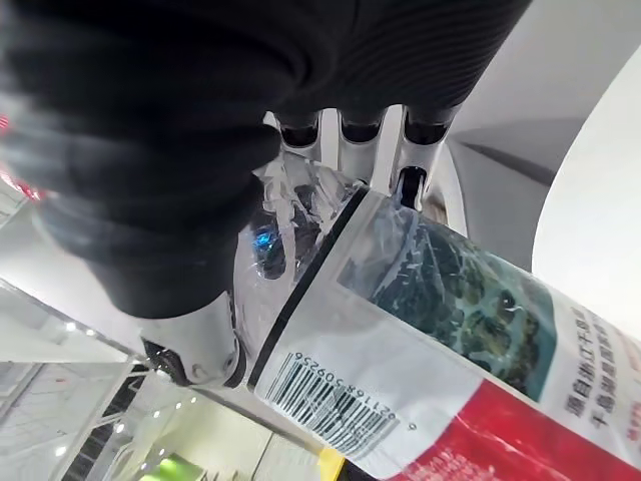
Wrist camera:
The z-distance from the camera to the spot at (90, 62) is 3.3 cm.
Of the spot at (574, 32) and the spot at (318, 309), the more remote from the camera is the spot at (574, 32).
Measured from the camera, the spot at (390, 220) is 9.6 cm away.
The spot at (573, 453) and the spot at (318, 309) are 7.2 cm apart.
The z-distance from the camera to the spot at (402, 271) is 8.9 cm.
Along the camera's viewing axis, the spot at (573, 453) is 7.3 cm out.
